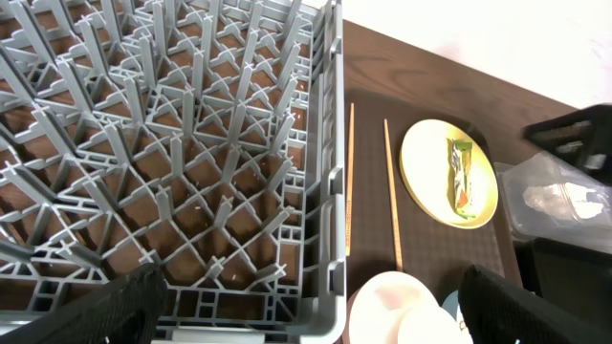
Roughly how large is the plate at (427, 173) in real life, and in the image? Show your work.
Actual size ≈ 18.3 cm
Edges: (406, 133), (490, 217)
Apparent size = √((490 − 406)² + (217 − 133)²) = 119 px
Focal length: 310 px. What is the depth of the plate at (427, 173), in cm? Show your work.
Depth = focal length × actual size ÷ apparent size = 310 × 18.3 ÷ 119 = 47.7 cm
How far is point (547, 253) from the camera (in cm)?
49.4
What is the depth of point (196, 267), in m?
0.317
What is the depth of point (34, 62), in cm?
34.0
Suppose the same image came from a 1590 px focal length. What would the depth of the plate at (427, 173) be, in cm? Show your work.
Depth = focal length × actual size ÷ apparent size = 1590 × 18.3 ÷ 119 = 244.5 cm
